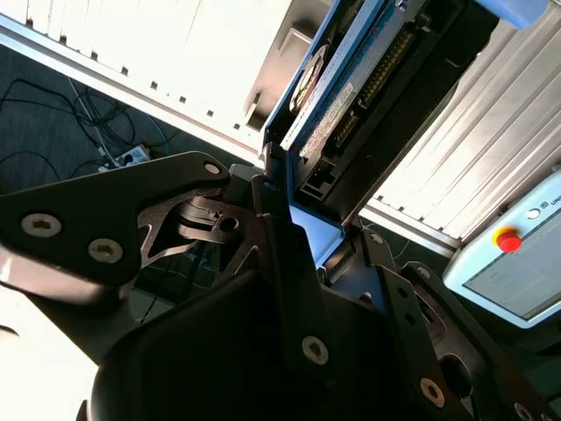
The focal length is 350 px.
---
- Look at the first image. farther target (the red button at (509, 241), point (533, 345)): Point (533, 345).
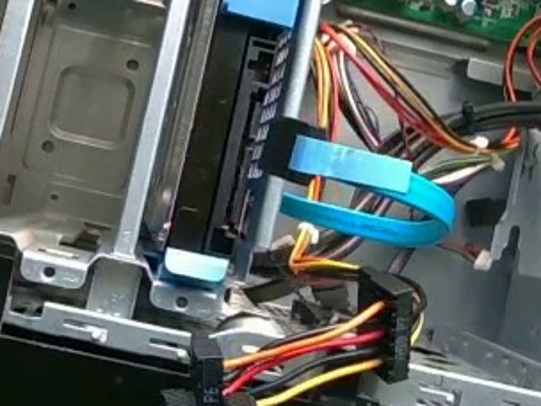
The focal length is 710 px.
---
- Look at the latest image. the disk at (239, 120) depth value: 194 millimeters.
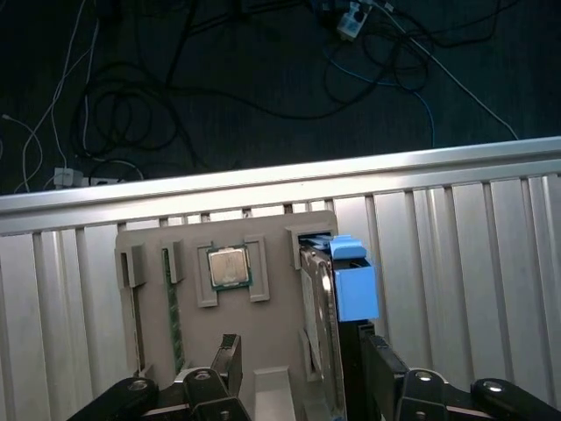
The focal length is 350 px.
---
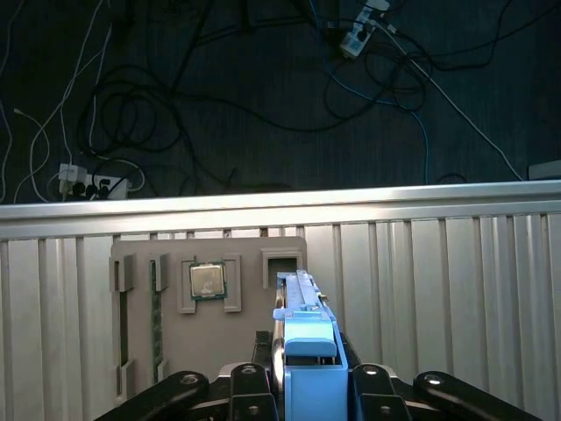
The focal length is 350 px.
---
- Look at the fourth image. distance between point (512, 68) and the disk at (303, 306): 1541 millimeters.
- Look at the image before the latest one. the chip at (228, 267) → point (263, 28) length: 1105 millimeters.
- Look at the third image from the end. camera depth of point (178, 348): 179 millimeters.
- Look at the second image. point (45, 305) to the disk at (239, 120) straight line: 71 millimeters.
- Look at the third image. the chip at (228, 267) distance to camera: 311 millimeters.
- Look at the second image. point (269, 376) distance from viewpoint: 177 millimeters.
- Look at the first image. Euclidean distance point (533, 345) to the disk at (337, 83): 2420 millimeters.
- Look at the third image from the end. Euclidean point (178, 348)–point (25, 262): 46 millimeters.
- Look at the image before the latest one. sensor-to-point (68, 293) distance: 324 millimeters.
